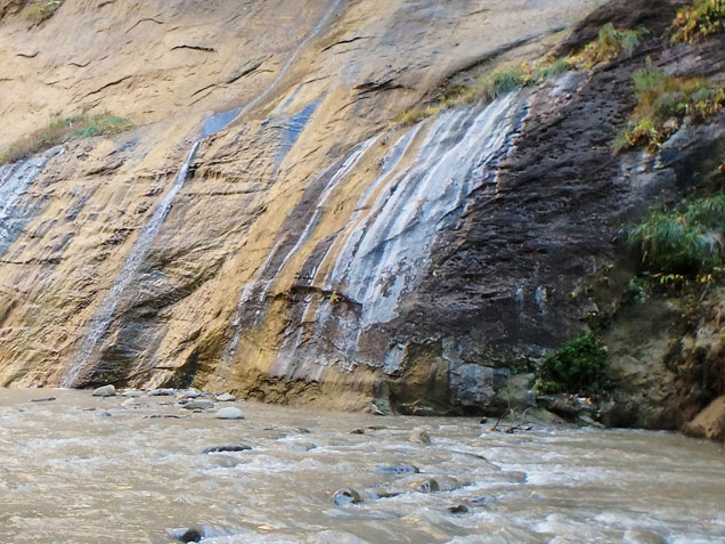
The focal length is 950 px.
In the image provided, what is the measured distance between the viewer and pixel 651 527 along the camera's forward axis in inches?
224

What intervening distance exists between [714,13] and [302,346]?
22.3ft

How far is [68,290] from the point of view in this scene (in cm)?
1485

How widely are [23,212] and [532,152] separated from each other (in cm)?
928

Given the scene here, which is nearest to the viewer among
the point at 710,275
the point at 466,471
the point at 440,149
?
the point at 466,471

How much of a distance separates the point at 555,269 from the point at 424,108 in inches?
162

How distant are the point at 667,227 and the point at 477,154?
9.24 ft

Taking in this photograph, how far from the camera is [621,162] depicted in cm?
1197

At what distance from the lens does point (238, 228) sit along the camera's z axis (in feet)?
46.9

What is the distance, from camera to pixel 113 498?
20.5ft

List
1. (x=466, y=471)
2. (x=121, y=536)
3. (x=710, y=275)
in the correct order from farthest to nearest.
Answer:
(x=710, y=275)
(x=466, y=471)
(x=121, y=536)

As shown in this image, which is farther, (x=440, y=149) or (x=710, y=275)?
(x=440, y=149)

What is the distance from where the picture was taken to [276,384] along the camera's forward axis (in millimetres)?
12173

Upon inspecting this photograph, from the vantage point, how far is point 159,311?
46.0 feet

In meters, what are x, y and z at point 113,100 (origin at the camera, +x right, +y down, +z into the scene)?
(-5.32, -3.65, 19.74)

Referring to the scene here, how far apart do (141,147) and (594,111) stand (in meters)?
8.19

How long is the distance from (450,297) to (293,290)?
223 centimetres

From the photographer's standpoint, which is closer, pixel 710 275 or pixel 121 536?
pixel 121 536

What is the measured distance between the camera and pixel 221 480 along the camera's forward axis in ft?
22.4

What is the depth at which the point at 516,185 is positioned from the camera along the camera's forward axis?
1215 centimetres

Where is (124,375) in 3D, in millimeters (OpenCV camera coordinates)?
(-3502, 1525, 13547)

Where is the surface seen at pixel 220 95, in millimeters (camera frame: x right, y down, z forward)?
(-2729, -3357, 17884)
